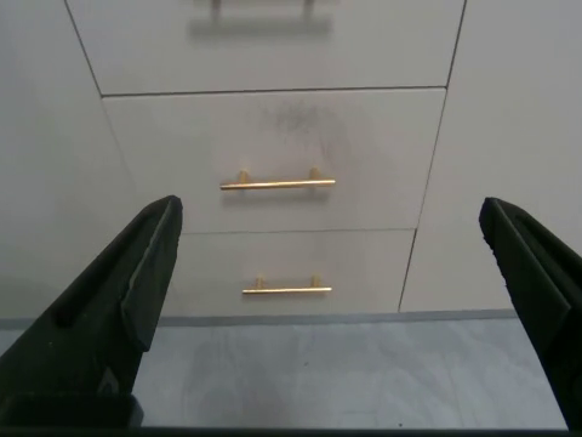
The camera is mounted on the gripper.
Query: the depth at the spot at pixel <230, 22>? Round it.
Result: ~41 centimeters.
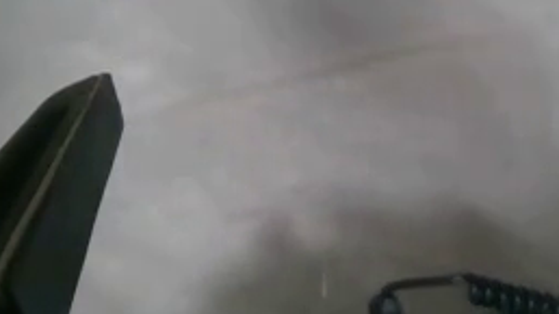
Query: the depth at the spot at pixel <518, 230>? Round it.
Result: ~73 centimeters.
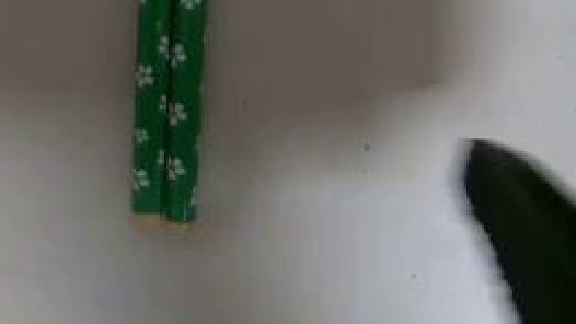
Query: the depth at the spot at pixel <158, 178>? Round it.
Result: ~16 centimeters.
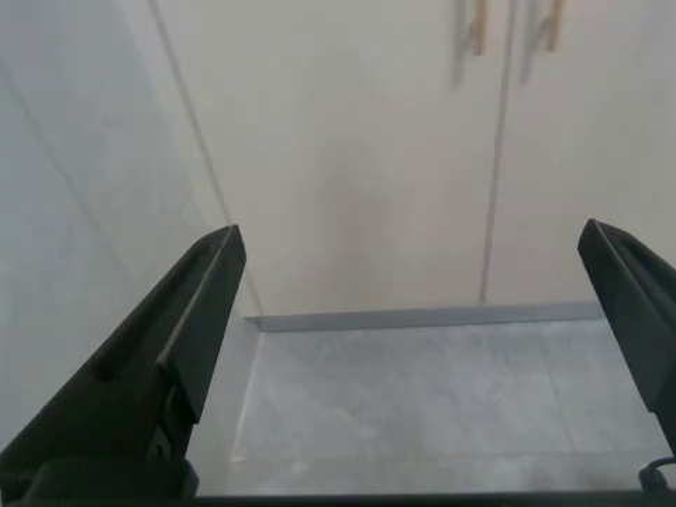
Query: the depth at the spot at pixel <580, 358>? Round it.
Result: ~81 centimeters.
